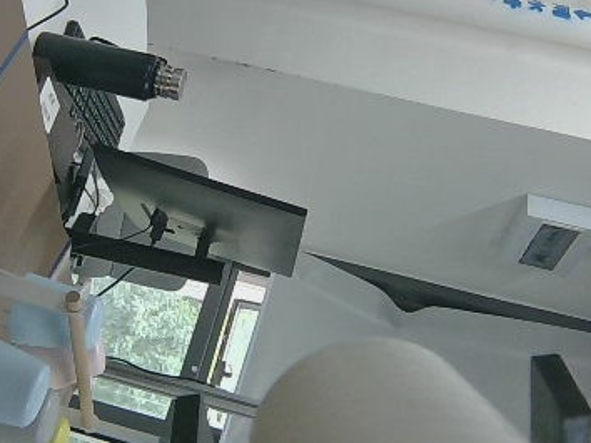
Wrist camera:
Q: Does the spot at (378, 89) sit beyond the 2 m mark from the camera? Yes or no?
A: Yes.
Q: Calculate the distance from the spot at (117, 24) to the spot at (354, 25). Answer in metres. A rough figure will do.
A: 1.3
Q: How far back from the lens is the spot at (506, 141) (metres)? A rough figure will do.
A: 2.5
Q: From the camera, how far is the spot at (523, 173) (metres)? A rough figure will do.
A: 2.6
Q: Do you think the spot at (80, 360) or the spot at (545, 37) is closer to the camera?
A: spot at (80, 360)
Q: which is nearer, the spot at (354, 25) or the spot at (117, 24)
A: spot at (117, 24)
